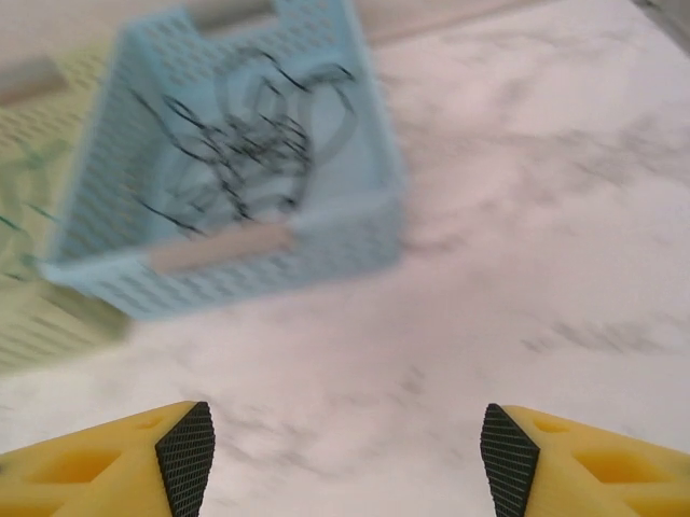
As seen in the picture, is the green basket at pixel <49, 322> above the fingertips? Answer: yes
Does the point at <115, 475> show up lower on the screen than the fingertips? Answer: yes
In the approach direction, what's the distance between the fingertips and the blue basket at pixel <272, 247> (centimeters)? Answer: 13.5 cm
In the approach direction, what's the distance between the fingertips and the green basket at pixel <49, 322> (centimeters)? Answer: 13.9 cm
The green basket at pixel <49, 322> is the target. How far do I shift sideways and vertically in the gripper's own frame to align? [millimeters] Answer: left: 177 mm / down: 69 mm
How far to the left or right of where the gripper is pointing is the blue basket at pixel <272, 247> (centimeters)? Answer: left: 4.0 cm
